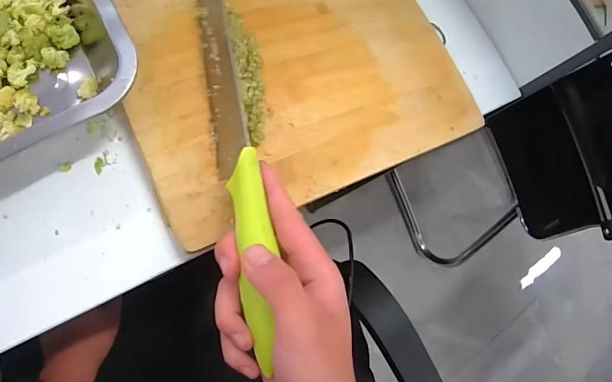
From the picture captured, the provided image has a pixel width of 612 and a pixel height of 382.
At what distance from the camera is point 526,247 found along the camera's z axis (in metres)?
1.413

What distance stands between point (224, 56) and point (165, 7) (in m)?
0.086

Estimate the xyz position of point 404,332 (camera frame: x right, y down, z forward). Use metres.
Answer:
(0.110, 0.150, 0.437)

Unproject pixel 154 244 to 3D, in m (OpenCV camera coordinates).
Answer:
(-0.104, 0.037, 0.280)

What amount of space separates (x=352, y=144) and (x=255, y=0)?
0.492 feet

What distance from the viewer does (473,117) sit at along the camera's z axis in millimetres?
400

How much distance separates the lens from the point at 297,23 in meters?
0.347

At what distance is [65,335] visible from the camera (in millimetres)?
361

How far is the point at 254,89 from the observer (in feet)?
1.004

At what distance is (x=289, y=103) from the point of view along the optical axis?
32.6 cm

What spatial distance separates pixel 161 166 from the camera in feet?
0.914

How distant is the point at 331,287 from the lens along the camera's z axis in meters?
0.231

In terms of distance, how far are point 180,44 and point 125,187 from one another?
0.121 meters

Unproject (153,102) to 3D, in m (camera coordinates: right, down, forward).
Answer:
(-0.108, -0.066, 0.289)

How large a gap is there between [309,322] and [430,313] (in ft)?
3.756

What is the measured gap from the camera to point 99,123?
28.7 centimetres
